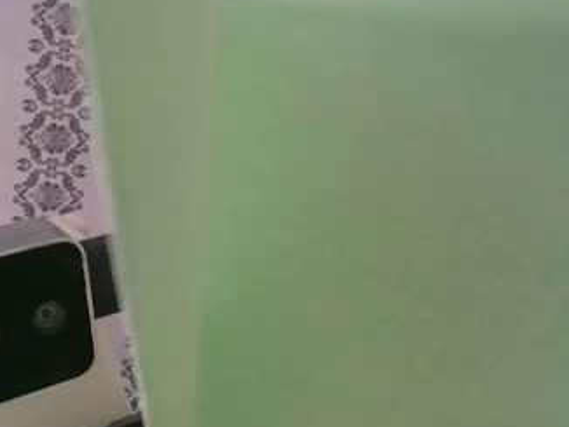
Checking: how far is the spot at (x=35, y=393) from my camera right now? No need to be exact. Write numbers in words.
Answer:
seventeen centimetres
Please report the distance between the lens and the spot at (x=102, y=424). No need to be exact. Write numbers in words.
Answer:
eighteen centimetres
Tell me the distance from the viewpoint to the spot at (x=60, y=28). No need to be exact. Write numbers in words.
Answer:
sixty-five centimetres
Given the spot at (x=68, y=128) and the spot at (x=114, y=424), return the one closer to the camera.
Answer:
the spot at (x=114, y=424)
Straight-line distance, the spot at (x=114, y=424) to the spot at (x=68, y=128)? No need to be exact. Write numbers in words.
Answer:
fifty-three centimetres
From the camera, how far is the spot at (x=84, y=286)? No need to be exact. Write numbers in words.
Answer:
sixteen centimetres
